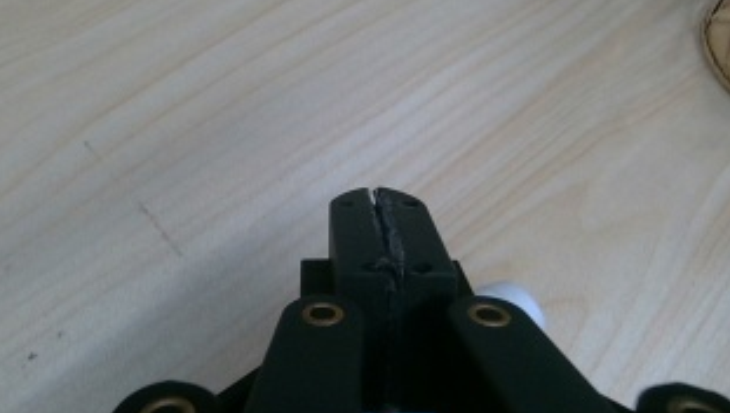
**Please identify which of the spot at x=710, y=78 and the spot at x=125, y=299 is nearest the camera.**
spot at x=125, y=299

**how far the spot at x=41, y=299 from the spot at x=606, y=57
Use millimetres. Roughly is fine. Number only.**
197

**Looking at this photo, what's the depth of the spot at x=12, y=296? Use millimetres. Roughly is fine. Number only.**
121

